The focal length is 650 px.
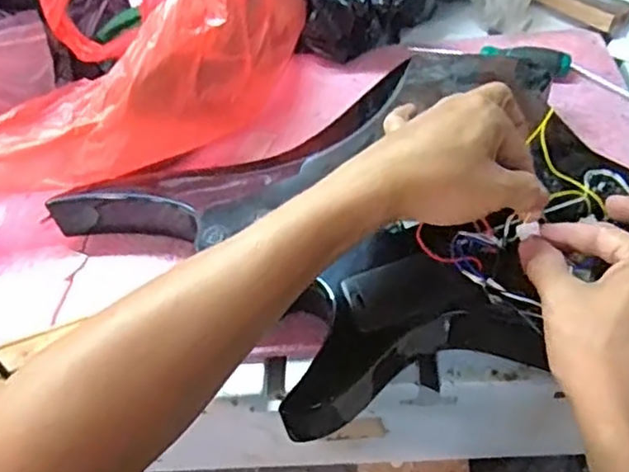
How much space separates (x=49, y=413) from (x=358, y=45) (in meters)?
0.46

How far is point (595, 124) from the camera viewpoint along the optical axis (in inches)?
21.32

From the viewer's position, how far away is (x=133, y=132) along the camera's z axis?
1.617ft

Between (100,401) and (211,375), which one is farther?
(211,375)

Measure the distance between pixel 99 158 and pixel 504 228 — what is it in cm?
29.8

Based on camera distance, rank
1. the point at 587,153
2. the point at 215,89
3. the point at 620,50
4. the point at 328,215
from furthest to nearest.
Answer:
the point at 620,50
the point at 215,89
the point at 587,153
the point at 328,215

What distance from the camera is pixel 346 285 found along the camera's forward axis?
0.41 metres

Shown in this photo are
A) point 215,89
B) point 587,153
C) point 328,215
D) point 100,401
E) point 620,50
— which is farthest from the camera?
point 620,50

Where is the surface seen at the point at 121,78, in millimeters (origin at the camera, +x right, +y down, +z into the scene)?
(-142, -116, 494)

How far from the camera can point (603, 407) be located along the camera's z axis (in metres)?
0.31

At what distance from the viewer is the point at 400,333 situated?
38.3 cm

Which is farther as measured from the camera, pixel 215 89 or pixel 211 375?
pixel 215 89

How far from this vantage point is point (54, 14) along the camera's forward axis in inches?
21.65

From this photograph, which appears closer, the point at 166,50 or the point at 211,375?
the point at 211,375

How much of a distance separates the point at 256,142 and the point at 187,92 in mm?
92

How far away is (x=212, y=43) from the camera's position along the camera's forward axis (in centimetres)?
48.8

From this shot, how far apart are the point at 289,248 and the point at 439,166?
0.307 ft

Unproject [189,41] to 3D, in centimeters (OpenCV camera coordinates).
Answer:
(-8.9, -13.9, 47.8)

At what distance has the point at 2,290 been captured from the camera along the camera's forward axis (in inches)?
19.66

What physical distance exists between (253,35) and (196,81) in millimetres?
57

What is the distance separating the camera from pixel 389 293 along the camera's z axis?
0.40 metres

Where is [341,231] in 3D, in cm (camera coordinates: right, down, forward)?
(1.4, -0.2, 33.4)

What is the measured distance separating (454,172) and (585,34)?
0.37m
